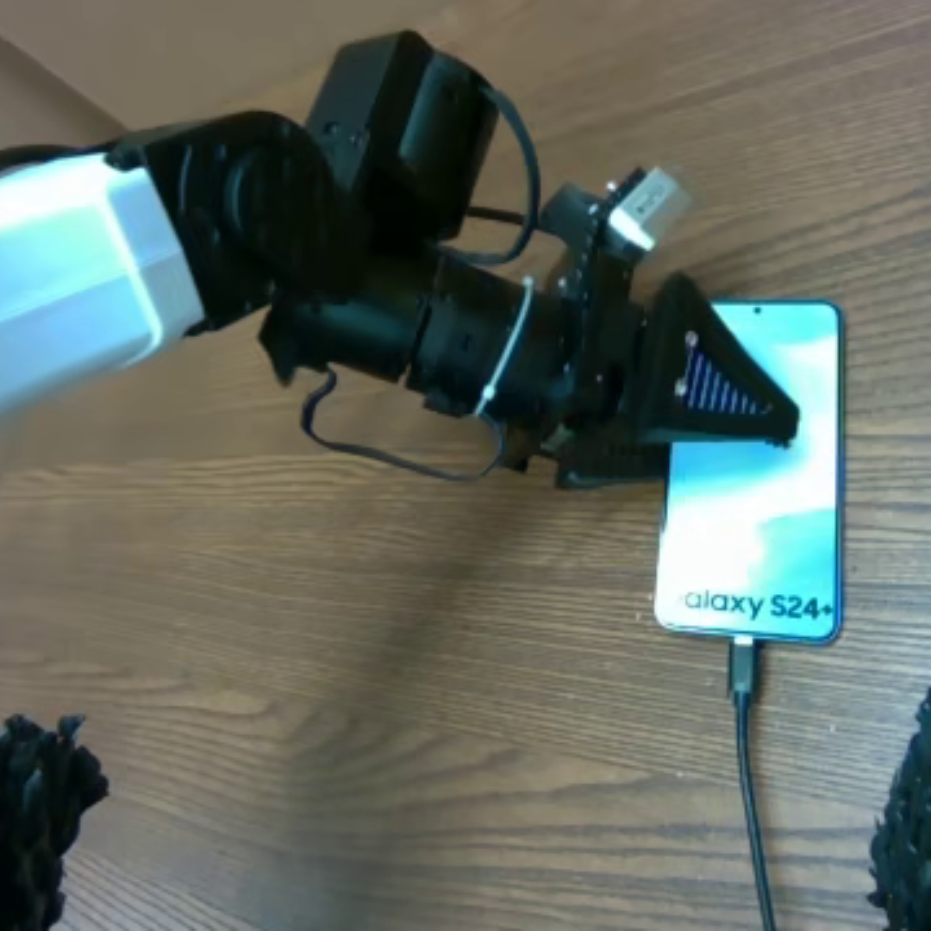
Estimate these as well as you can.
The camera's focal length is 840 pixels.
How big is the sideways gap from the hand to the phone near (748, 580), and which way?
right by 11.2 cm

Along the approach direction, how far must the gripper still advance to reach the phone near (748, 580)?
24.6 cm

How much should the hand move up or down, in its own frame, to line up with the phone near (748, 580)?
down by 13.1 cm

